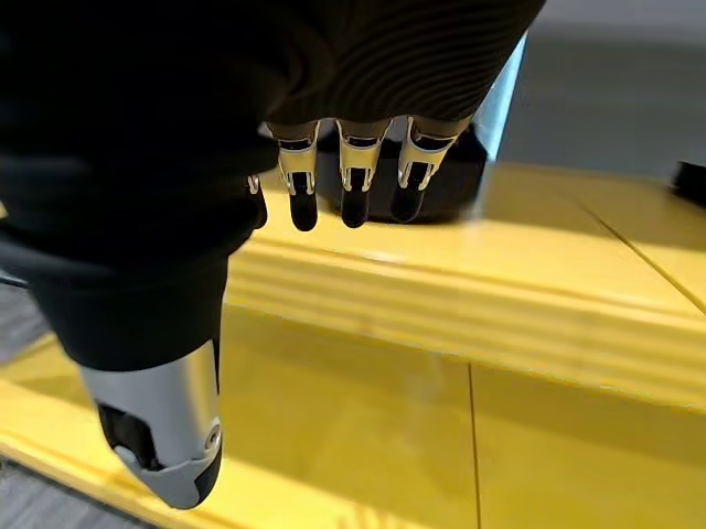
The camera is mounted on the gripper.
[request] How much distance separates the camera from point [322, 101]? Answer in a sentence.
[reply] It's 0.09 m away.
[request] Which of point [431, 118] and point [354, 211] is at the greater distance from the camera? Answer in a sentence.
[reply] Point [354, 211] lies farther out.
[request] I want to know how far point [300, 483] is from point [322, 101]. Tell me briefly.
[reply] Roughly 0.35 m.
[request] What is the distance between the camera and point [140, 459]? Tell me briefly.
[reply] Depth: 0.07 m.
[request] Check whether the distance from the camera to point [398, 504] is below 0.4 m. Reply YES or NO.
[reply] YES
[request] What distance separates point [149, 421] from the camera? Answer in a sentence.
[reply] It's roughly 0.07 m from the lens.
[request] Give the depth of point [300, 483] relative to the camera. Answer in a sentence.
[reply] Its depth is about 0.34 m.
